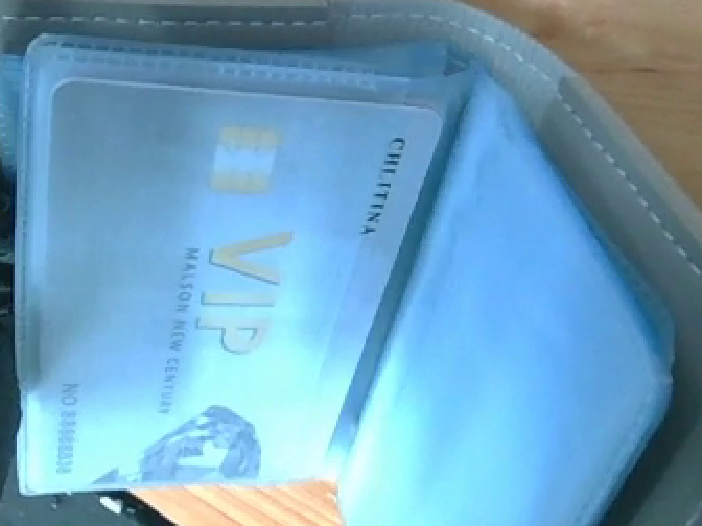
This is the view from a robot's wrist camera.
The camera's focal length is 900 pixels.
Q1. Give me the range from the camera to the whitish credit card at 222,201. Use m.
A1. approx. 0.126 m

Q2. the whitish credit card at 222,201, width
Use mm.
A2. approx. 54 mm

